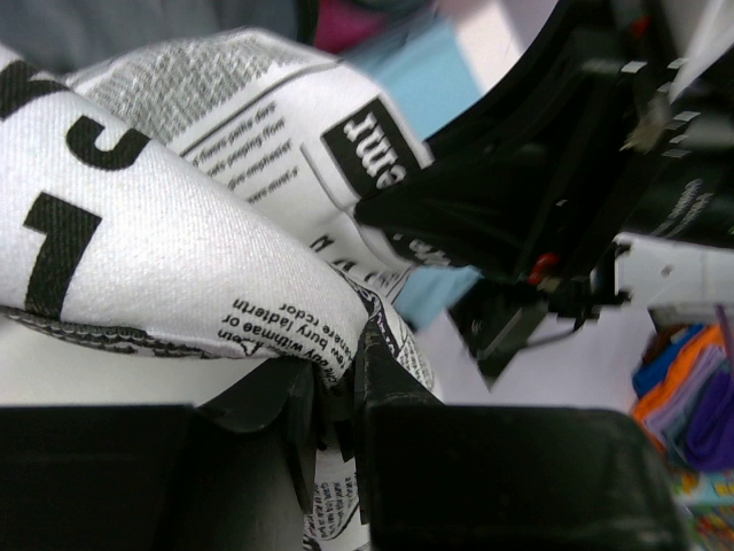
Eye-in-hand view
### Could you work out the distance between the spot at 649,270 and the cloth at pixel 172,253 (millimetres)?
430 mm

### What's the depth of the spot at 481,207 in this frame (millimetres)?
185 mm

